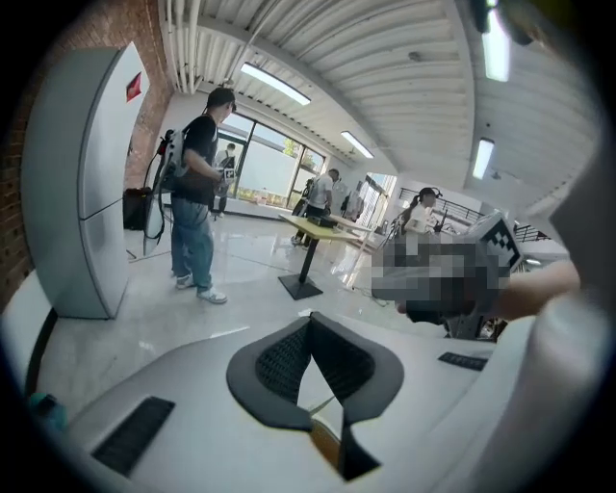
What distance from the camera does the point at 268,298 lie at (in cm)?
124.6

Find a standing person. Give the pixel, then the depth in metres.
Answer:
[197, 192], 0.712 metres

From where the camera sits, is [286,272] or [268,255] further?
[268,255]

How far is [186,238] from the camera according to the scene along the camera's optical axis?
2.680ft

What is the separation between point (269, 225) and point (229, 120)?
284.9cm

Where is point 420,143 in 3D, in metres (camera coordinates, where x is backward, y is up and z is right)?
(-2.152, 2.046, 2.232)

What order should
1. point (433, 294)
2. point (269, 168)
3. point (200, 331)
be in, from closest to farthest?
point (433, 294), point (200, 331), point (269, 168)

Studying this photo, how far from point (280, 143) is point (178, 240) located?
3.92 metres

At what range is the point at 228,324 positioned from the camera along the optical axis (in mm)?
857

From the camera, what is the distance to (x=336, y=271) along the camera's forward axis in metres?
2.23

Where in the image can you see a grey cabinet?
(87, 183)

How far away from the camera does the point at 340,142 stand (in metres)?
3.74

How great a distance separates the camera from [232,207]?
343.5 centimetres

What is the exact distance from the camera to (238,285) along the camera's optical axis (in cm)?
126.4

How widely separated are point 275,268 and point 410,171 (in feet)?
15.02

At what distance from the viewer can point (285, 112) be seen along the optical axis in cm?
282.3

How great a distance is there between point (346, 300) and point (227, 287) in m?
1.24

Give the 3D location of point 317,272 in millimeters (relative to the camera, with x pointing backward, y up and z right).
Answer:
(-2002, -375, 108)

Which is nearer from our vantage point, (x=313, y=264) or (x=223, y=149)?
(x=313, y=264)
